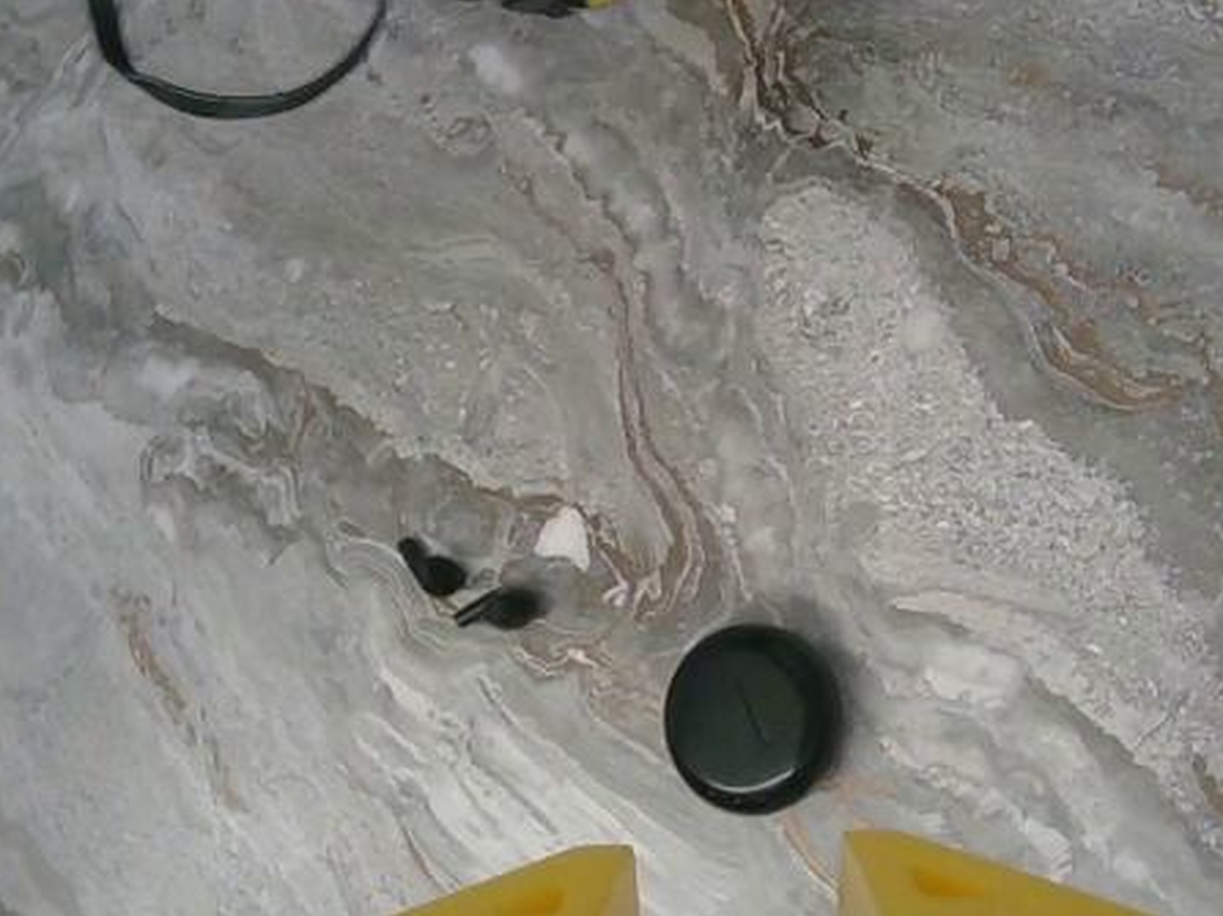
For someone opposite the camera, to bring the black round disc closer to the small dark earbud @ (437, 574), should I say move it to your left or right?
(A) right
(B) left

(A)

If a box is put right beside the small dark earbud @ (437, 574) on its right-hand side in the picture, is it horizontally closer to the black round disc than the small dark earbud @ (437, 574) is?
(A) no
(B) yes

(B)

